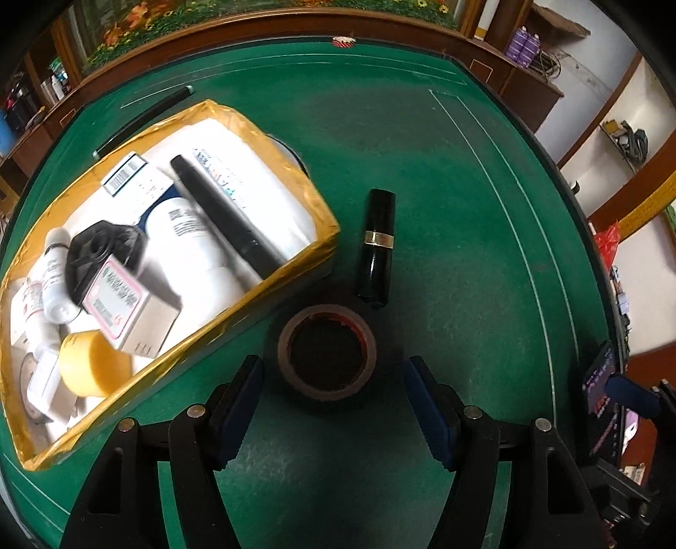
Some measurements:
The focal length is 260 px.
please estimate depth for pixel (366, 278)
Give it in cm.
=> 13.3
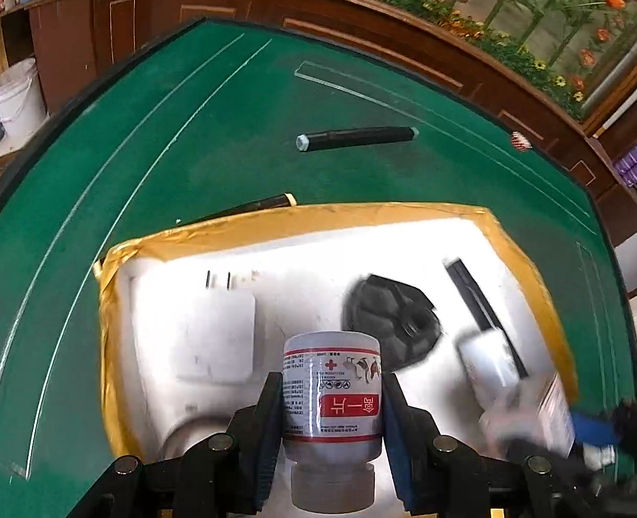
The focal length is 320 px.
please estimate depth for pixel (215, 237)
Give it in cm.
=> 17.8
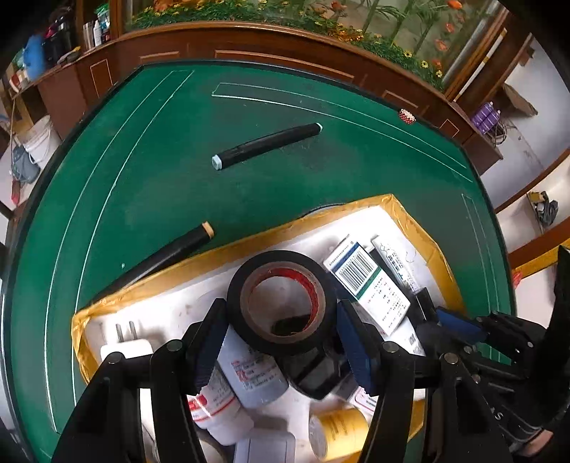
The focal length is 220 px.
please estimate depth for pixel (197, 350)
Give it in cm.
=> 7.4
